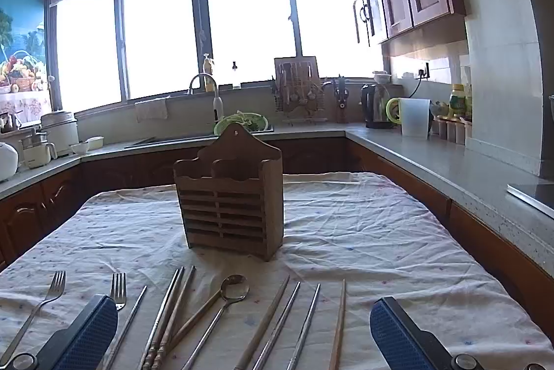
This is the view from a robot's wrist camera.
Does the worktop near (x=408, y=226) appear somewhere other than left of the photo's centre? Yes.
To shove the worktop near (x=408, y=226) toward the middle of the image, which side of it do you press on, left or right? Right.
